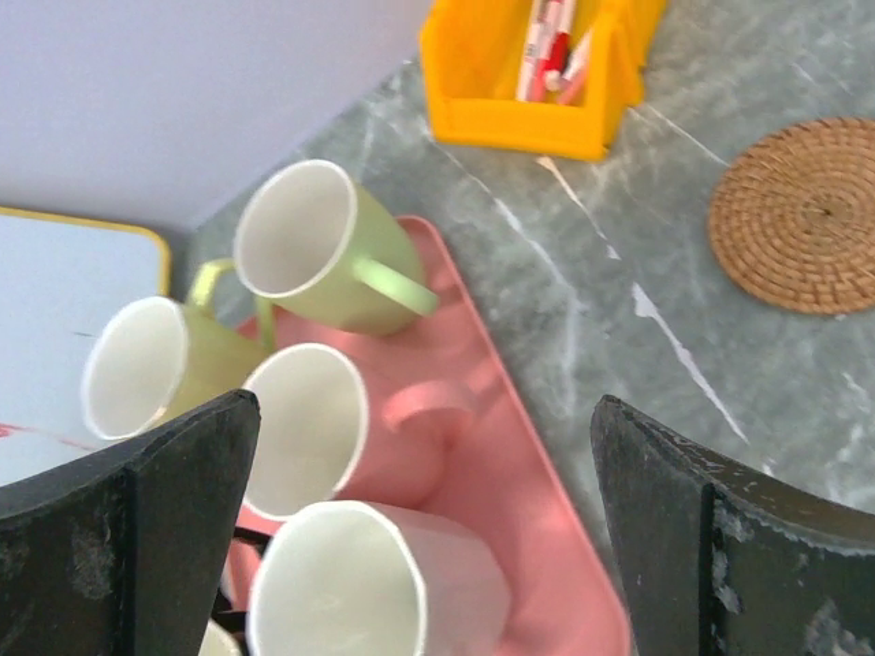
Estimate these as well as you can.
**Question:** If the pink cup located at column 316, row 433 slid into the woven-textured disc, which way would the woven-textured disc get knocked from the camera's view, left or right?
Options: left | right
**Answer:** right

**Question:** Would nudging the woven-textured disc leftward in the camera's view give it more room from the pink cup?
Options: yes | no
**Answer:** no

